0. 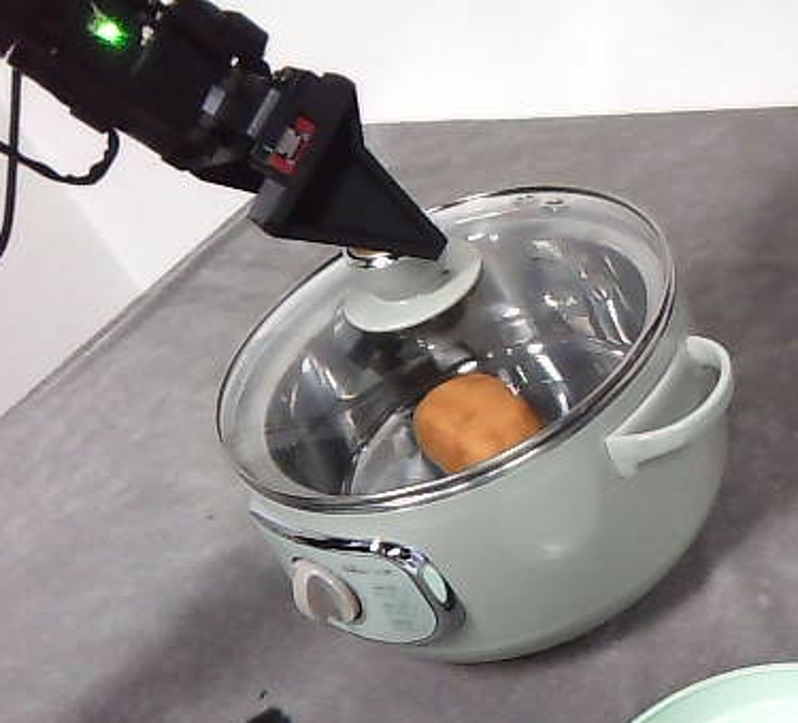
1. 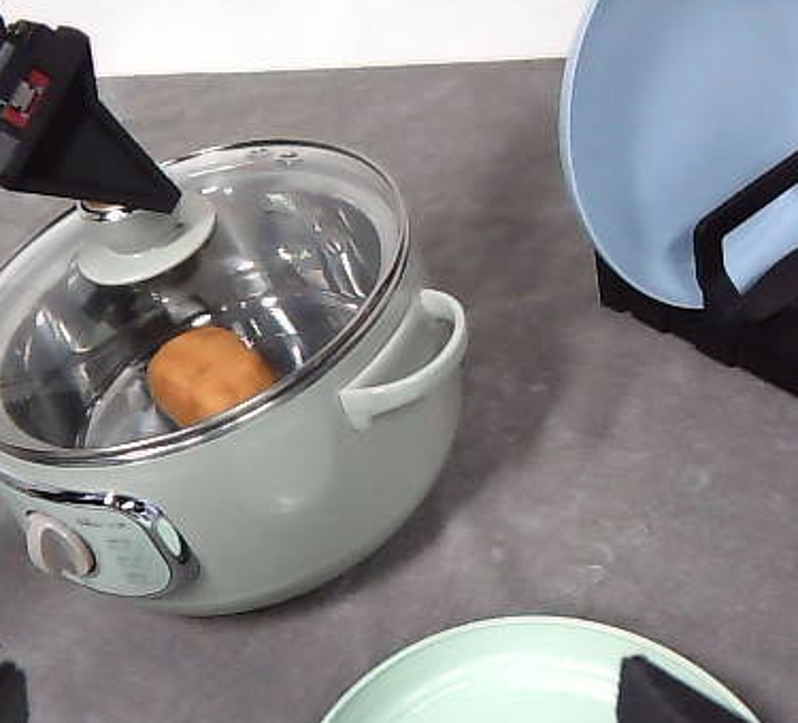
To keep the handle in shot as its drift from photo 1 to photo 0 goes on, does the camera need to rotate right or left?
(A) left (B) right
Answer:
B
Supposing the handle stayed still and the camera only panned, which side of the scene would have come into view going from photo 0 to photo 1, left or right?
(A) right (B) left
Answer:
A
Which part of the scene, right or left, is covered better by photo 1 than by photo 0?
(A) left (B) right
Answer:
B
